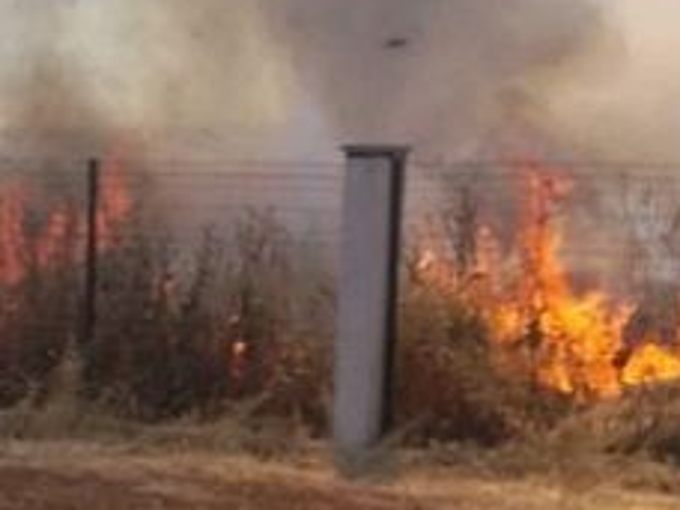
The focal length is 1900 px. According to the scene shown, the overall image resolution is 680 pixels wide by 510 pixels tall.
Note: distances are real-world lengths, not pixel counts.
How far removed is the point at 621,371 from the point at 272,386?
7.31ft

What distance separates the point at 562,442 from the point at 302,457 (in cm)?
150

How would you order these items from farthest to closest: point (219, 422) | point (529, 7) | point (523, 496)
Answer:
point (529, 7)
point (219, 422)
point (523, 496)

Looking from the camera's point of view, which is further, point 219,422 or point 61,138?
point 61,138

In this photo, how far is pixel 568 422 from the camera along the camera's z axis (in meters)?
11.5

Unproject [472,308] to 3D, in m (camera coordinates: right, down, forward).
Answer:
(0.84, 0.34, 12.32)

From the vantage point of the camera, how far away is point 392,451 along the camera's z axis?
11.3 metres

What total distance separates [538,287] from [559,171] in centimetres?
201

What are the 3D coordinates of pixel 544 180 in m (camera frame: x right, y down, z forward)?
(1.49, -0.55, 14.23)

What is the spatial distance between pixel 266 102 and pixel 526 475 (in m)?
10.5

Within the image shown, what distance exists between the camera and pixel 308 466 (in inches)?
435

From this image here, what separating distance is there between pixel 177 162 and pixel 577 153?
4.38 meters

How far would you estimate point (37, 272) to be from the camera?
44.7ft

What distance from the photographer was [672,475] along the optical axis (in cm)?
1063

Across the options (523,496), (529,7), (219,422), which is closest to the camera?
(523,496)

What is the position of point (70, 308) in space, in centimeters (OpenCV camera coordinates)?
(-191, 38, 1335)

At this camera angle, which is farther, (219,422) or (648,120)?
(648,120)

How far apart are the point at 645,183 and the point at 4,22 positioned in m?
8.91

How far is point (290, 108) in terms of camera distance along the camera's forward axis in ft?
67.4

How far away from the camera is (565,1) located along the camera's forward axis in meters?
19.8

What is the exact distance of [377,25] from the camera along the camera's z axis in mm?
19615

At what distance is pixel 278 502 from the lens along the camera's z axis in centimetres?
973

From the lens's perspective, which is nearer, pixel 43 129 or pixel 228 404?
pixel 228 404
